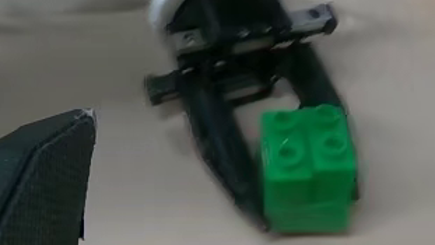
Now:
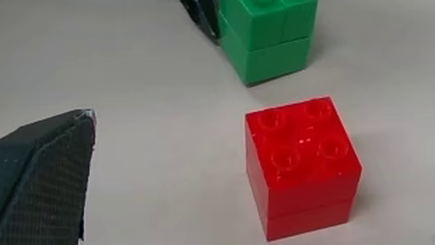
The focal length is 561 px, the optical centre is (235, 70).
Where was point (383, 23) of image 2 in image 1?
[407, 152]
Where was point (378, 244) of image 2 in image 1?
out of view
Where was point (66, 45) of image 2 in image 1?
hidden
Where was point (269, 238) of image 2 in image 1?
out of view
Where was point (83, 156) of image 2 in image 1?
on the gripper
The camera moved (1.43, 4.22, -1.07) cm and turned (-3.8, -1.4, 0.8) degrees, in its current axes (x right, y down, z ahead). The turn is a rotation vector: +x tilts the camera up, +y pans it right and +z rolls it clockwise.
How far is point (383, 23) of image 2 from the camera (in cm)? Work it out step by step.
In image 1: (407, 152)
Lens distortion: small
Corrected for the turn = (407, 152) rotated by (3.8, 1.4, -0.8) degrees = (422, 112)
Disparity in y = 112 - 23 = 89 px
Pixels from centre = 112 - 70 = 42 px
Depth = (focal length × move down - pixels from centre × move ahead) / disparity = (561 × 4.22 - 42 × (-1.07)) / 89 = (2367.42 - (-44.94)) / 89 = 2412.36 / 89 = 27.1 cm
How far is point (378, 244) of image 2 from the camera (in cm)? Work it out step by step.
In image 1: out of view, so can't triangulate
Estimated depth ≈ 19.5 cm
